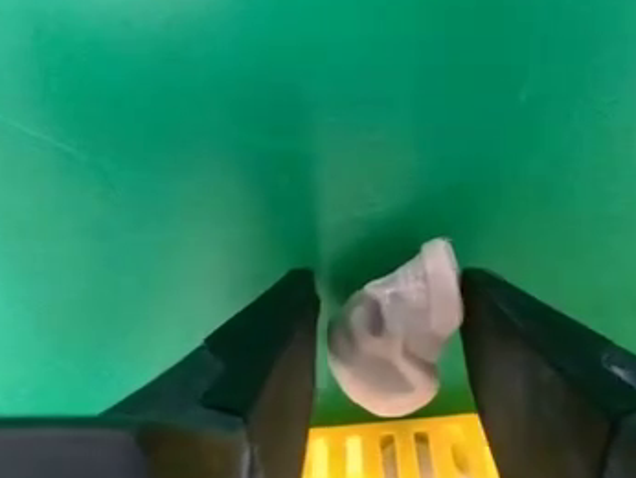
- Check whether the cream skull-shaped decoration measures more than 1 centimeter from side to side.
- yes
